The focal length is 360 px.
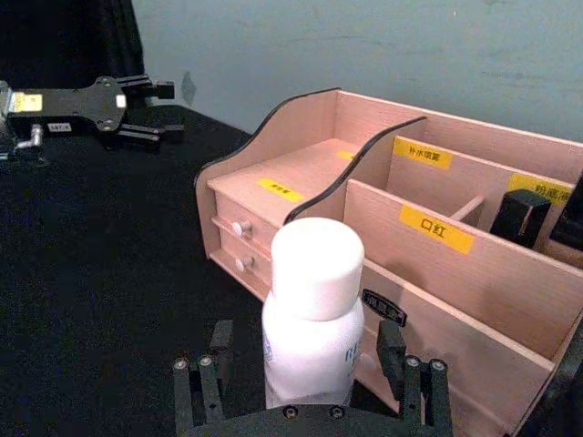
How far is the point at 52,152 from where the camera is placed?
1.981ft

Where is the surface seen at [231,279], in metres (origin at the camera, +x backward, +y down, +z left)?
(-0.330, 0.056, 0.053)

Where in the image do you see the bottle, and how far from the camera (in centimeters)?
(313,300), 12.9 centimeters

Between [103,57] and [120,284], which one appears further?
[103,57]

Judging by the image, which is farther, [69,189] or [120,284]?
[69,189]

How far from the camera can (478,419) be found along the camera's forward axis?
192 mm

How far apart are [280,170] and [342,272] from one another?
0.222 meters

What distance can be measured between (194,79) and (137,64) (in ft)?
0.802

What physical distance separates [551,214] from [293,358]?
0.197 meters

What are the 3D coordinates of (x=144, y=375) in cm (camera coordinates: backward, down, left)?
(-24.7, 10.9, 10.1)

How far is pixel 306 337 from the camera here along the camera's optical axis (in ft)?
0.448

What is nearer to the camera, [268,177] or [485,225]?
[485,225]

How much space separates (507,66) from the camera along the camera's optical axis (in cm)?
33.8

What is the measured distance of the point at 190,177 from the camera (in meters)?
0.515

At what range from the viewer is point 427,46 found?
0.386 m

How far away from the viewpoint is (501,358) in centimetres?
16.6

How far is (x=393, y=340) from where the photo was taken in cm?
14.9

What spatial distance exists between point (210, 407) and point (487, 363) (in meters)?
0.134
